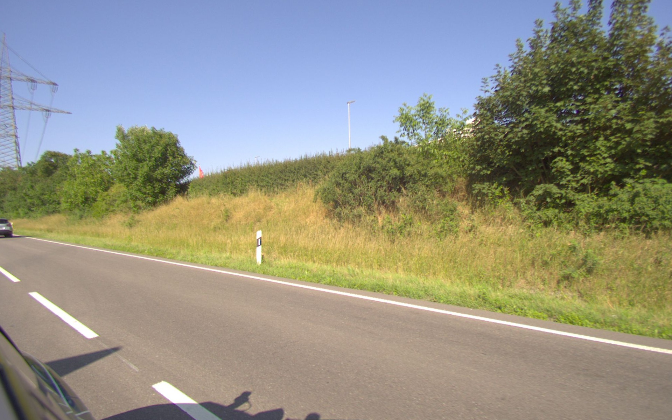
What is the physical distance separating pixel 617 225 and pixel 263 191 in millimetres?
17649

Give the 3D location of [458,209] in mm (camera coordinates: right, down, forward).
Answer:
(3689, 19, 10084)

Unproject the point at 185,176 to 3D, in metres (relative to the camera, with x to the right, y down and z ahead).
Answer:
(-12.15, -2.63, 29.19)

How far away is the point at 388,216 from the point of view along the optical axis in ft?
34.1

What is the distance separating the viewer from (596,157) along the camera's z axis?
325 inches

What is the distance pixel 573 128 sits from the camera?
8.65 meters

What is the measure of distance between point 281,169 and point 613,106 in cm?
1607

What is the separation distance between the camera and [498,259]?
27.1 ft

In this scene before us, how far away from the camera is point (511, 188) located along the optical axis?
386 inches

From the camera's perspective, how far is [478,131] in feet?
33.5

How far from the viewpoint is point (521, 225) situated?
8.77 m

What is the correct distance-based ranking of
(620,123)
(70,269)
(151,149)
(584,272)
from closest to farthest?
(584,272) < (620,123) < (70,269) < (151,149)

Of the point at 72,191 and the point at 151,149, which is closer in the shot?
the point at 151,149

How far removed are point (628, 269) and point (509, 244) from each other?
2.20 metres

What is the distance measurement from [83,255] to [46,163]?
51547 millimetres

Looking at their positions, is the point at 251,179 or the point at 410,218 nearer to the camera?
the point at 410,218

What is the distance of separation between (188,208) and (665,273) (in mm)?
22936

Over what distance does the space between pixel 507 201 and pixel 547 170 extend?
161cm

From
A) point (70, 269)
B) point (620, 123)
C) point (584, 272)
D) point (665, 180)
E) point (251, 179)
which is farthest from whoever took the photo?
point (251, 179)

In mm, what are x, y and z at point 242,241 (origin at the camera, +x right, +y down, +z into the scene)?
(-3372, 1209, 13241)

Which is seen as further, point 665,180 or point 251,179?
point 251,179

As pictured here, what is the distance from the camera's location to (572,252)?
24.8ft

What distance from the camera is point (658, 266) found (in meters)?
6.48
